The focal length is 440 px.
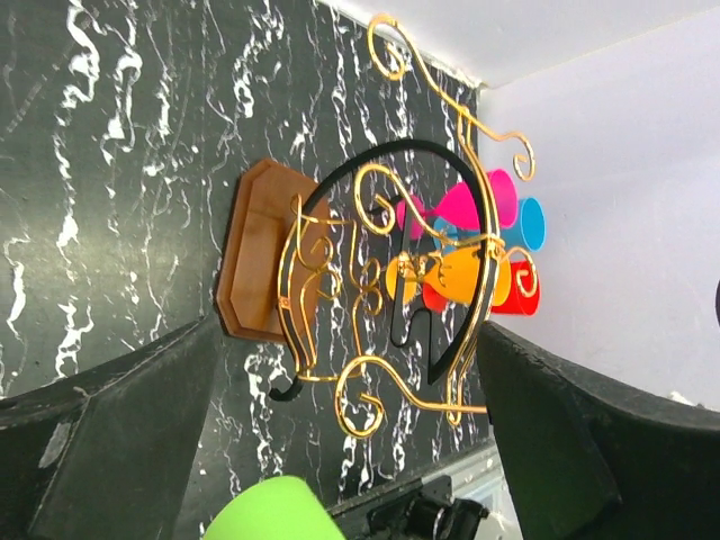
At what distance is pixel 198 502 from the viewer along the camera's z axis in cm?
46.0

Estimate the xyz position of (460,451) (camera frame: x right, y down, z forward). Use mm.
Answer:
(198, 326, 799)

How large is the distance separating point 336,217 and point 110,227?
0.293 metres

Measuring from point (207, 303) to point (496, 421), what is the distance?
1.335 feet

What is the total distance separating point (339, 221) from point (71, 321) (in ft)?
1.135

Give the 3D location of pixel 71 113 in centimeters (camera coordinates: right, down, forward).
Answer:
(-25.7, -14.7, 39.9)

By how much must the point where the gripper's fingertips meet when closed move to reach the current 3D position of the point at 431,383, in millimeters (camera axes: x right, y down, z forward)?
(64, 67, 193)

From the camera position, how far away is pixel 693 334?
661 mm

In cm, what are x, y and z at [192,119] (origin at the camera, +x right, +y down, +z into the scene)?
(-17.4, -16.8, 48.0)

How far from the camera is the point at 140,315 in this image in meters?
0.431

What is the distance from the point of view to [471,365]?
833mm

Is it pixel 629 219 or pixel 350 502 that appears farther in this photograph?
pixel 629 219

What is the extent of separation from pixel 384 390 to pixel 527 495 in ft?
1.892

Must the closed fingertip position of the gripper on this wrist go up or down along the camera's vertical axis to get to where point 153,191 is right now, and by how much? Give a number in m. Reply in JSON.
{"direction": "up", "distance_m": 0.102}

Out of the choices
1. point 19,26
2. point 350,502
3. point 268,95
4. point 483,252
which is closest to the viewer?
point 483,252

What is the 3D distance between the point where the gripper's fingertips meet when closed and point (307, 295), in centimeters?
42.1

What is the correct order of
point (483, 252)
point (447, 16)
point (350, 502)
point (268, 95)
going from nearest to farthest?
point (483, 252)
point (268, 95)
point (350, 502)
point (447, 16)

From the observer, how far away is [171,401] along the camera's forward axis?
0.109 metres

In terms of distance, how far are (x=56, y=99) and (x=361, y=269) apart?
40.9 cm

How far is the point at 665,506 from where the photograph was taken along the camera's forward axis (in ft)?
0.199

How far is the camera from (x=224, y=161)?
0.503m

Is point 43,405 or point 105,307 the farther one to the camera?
point 105,307

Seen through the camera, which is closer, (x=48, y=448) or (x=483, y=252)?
(x=48, y=448)

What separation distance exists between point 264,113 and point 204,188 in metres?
0.134

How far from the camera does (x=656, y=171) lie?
710 mm

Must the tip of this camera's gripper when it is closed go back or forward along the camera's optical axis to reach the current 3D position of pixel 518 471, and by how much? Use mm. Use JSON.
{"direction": "back", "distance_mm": 40}

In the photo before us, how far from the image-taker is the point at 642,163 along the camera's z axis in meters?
0.726
